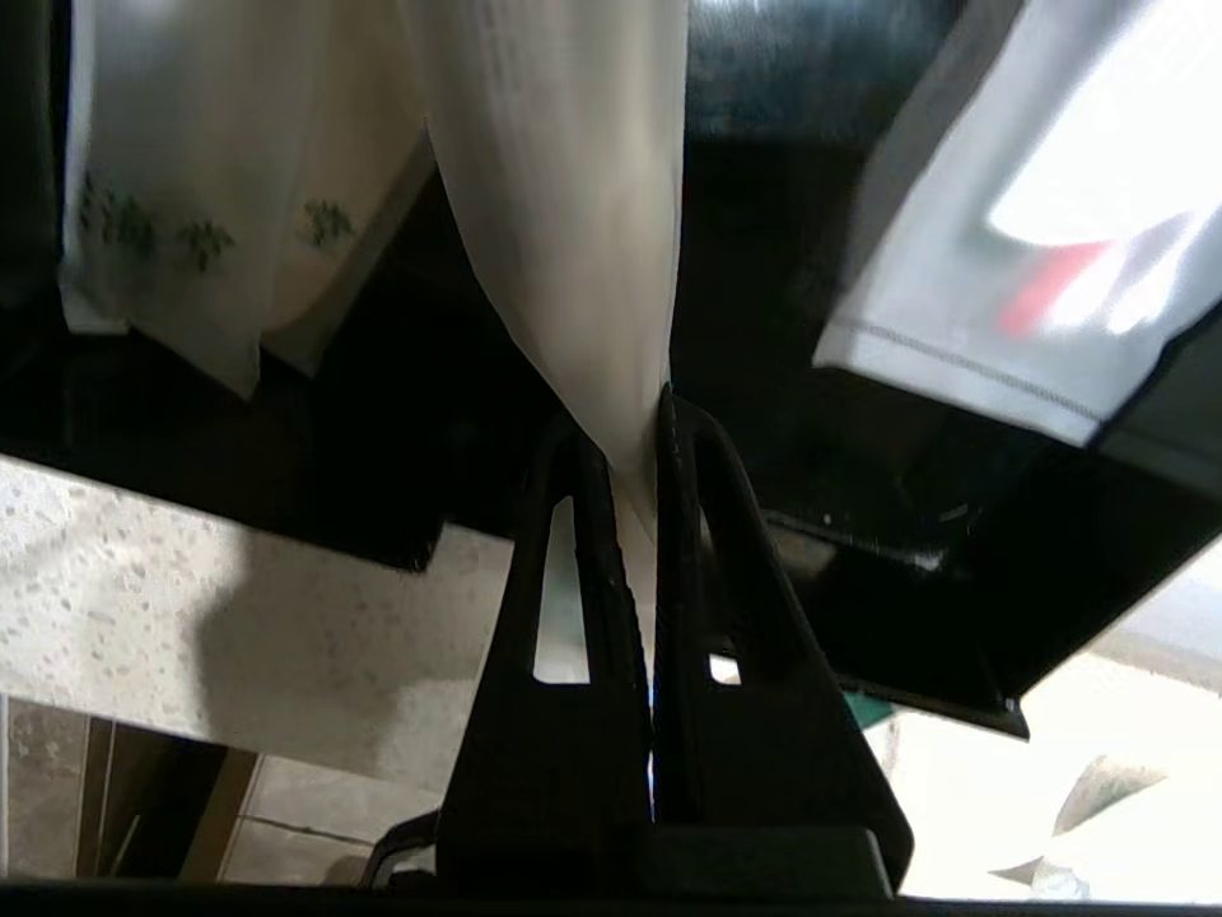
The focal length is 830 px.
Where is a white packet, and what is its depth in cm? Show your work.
Position in the image: (195, 68)
Edges: (68, 186), (291, 198)
Apparent size = √((291 - 68)² + (198 - 186)²) = 223 px
Physical size ≈ 3.3 cm
Distance = focal length × physical size / apparent size = 830 × 3.3 / 223 = 12.3 cm
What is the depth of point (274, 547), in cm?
20.8
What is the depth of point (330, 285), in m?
0.147
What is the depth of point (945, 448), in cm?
17.5
